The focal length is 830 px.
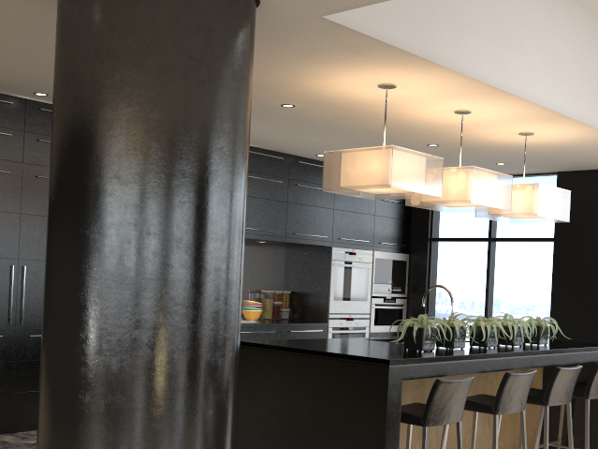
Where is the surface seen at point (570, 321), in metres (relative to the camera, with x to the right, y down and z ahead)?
(2.79, 0.99, 8.42)

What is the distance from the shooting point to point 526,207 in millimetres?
6334

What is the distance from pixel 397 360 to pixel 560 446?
8.96ft

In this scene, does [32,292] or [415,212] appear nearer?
[32,292]

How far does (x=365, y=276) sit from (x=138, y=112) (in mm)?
5971

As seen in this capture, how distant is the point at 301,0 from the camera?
3828mm

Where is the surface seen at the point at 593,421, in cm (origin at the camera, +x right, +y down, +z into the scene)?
(239, 159, 660)

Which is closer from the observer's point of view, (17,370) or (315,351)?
(315,351)

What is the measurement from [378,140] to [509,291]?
9.08 feet

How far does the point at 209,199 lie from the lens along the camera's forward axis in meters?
3.58

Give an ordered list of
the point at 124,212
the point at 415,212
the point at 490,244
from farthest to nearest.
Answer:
the point at 415,212
the point at 490,244
the point at 124,212

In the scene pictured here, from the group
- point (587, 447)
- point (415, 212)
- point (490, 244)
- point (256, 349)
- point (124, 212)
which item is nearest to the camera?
point (124, 212)

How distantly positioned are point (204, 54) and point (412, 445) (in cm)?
318

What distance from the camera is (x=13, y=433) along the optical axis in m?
6.11

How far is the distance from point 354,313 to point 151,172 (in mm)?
5853

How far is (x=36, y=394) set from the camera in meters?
6.26

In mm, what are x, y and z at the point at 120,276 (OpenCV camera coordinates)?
(-752, 222, 3474)

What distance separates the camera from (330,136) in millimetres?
7267

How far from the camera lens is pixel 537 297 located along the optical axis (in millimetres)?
8798

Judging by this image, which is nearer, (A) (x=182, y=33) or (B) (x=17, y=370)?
(A) (x=182, y=33)

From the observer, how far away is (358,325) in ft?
30.0

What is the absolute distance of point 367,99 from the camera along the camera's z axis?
5.77 meters

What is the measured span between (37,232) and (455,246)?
197 inches
